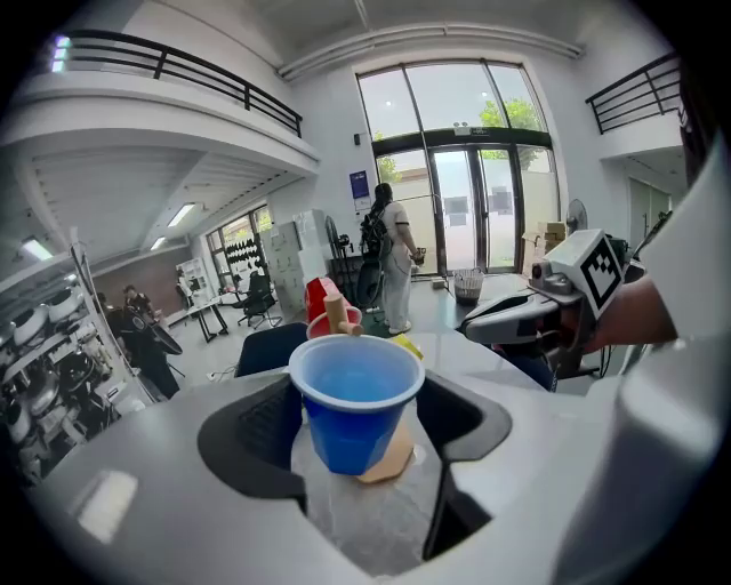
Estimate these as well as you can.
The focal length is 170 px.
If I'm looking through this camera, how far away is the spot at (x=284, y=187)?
Its depth is about 10.3 feet.
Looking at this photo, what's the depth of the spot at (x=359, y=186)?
It's about 9.2 feet away.
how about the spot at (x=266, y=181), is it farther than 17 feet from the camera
Nope
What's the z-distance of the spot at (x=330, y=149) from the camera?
I'd estimate 8.7 feet.
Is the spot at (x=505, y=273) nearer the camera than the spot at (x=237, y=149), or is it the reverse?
The spot at (x=237, y=149) is the nearer one.
